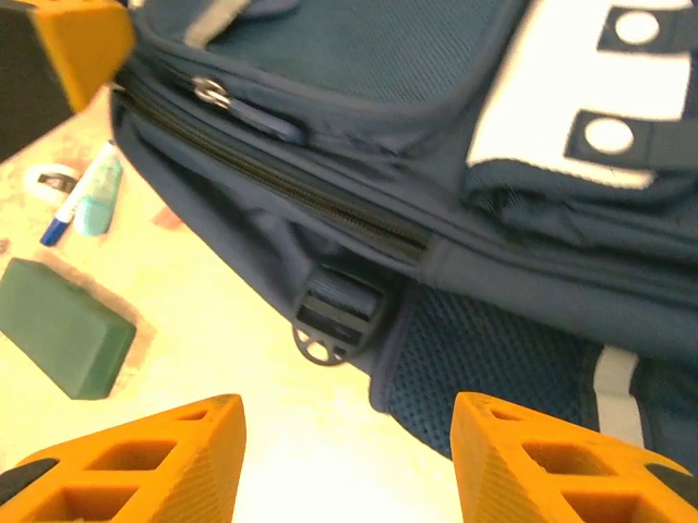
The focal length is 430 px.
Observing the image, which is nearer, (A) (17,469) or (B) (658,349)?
(A) (17,469)

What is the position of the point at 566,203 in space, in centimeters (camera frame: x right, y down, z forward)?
(7.3, -1.8, 14.1)

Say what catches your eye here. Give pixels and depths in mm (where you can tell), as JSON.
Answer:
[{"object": "blue-tipped pen", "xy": [67, 208], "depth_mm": 445}, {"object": "black plastic buckle", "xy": [334, 316]}, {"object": "tabletop", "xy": [218, 328], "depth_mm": 323}]

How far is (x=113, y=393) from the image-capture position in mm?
357

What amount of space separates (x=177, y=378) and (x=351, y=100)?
26.7cm

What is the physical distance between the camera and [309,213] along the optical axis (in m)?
0.17

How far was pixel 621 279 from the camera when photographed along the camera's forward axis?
0.442ft

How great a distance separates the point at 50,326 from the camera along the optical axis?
1.251 feet

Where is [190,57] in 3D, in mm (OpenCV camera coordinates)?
(-58, -76, 160)

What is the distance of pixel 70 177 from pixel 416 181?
441 millimetres

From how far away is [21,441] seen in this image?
39.8 cm

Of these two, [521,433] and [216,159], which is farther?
[216,159]

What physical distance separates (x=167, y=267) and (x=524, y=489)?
35.6cm

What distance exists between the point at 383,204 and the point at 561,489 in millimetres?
111

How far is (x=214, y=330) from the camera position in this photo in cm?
32.4

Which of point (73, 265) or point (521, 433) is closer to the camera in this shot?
point (521, 433)

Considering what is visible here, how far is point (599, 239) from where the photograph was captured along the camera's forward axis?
5.33 inches

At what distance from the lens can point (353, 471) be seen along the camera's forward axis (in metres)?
0.25
